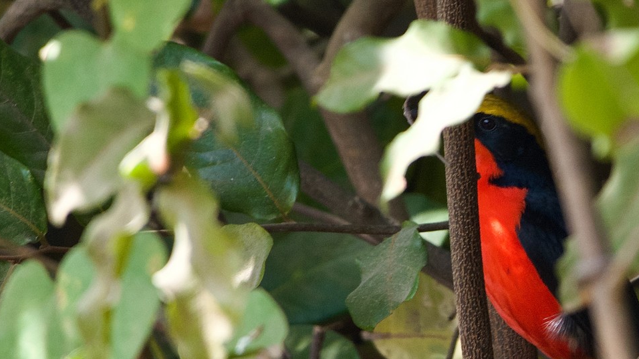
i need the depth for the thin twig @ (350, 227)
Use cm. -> Its depth is about 48.0cm.
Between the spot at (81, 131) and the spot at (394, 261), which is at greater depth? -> It's the spot at (394, 261).
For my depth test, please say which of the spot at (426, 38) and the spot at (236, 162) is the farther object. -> It would be the spot at (236, 162).
